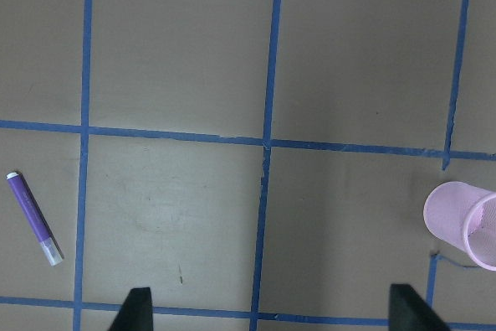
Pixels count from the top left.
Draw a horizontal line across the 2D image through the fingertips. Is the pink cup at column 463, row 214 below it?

No.

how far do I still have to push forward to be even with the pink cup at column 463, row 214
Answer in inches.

About 10.7 in, forward only.

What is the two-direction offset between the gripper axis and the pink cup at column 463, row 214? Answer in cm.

In the gripper frame, pointing the fingers straight at the pink cup at column 463, row 214 calls for a shift of 23.8 cm to the right and 4.0 cm down.

